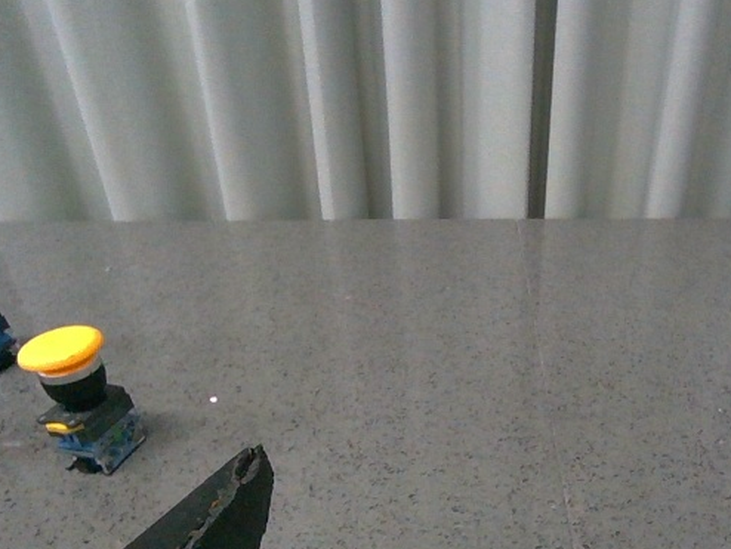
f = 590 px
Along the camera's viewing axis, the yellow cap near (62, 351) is 11.8 in out.
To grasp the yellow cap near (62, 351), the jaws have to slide left.
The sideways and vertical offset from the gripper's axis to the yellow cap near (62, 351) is 8.0 in left and 3.6 in down.
